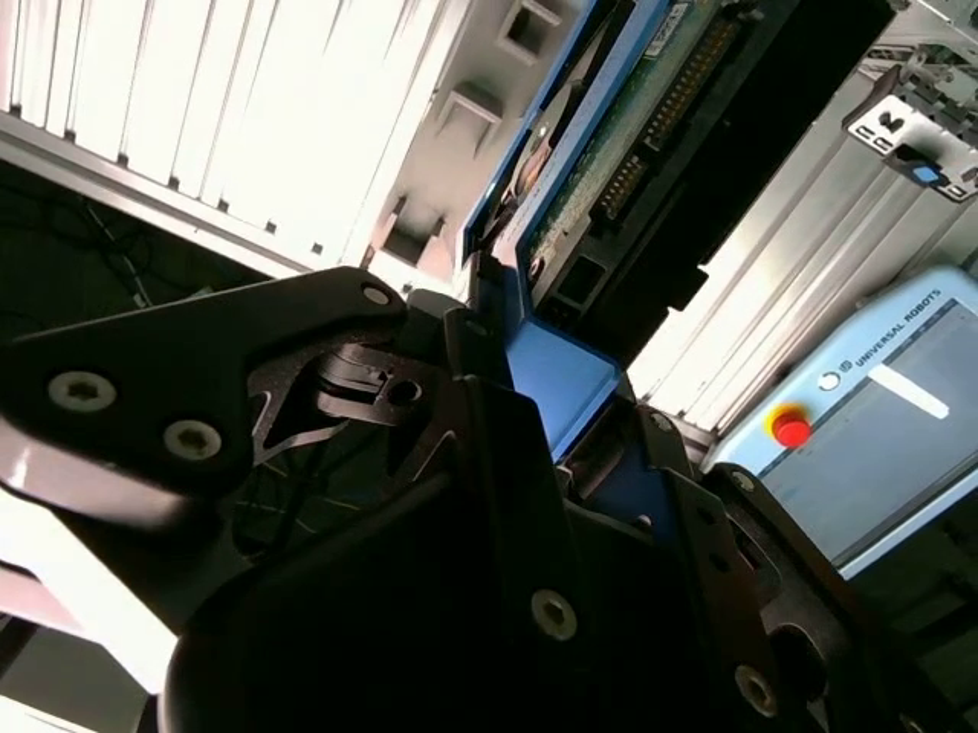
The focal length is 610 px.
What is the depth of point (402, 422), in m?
0.113
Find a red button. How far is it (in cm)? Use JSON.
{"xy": [792, 431], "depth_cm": 50.8}
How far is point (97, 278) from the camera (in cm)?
138.9
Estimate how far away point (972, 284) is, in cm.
46.2
